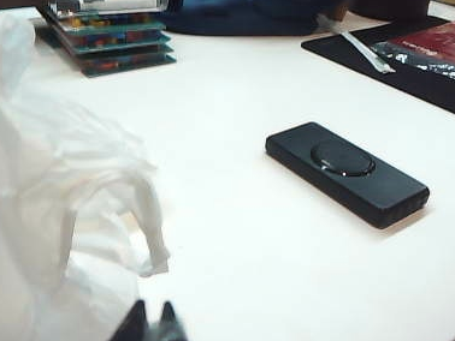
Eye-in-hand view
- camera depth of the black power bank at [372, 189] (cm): 45.9
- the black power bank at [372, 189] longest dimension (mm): 140
